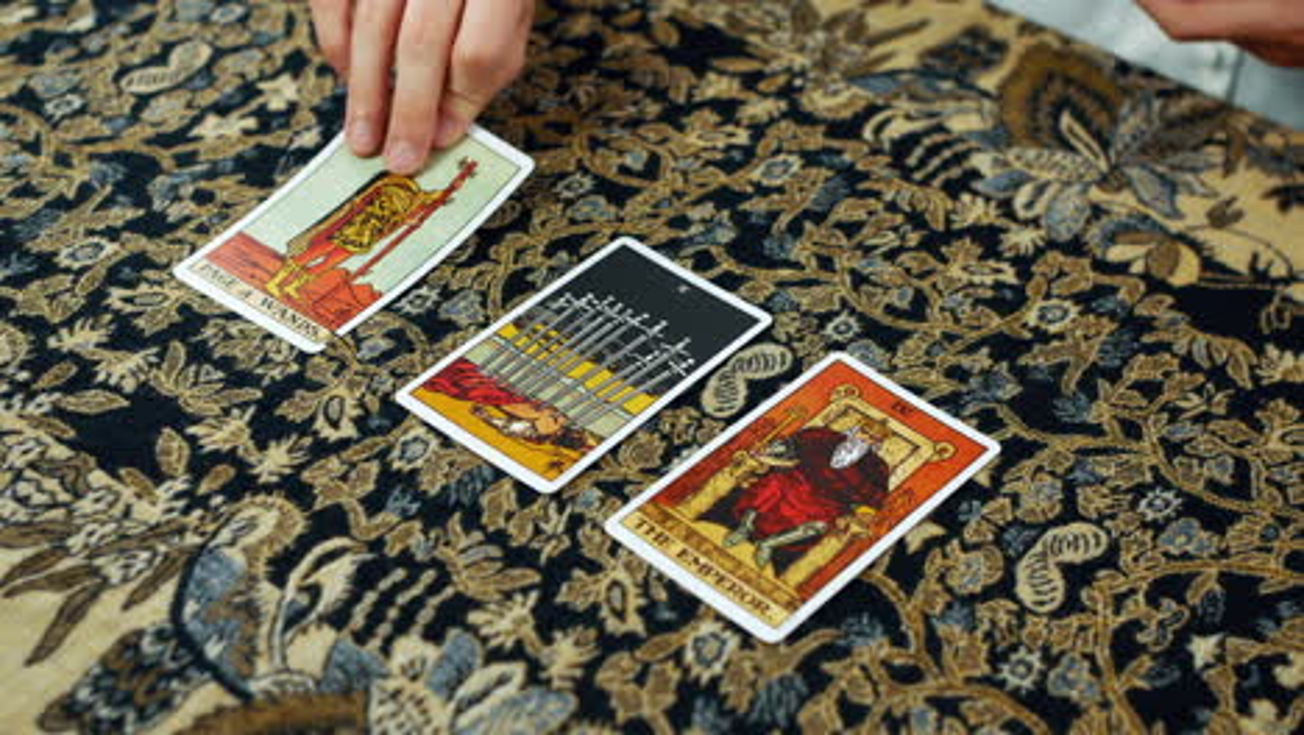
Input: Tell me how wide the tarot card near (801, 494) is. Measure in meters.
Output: Around 0.06 m across.
